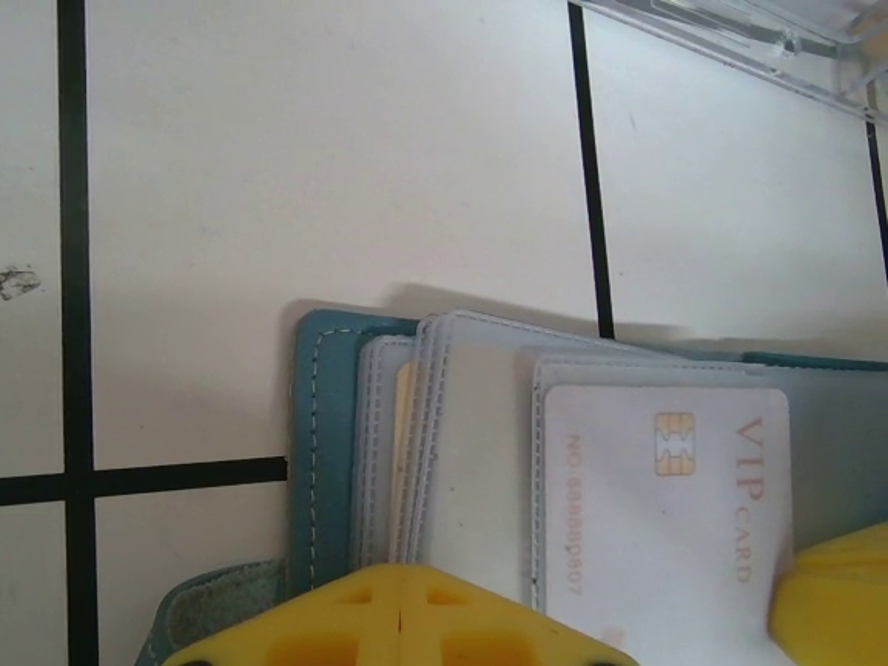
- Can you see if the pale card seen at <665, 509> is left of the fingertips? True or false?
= false
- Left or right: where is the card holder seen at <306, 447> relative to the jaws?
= left
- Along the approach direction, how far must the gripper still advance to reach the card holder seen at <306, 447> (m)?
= 0.014
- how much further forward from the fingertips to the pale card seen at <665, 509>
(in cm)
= 1.9
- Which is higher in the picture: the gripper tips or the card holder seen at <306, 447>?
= the card holder seen at <306, 447>
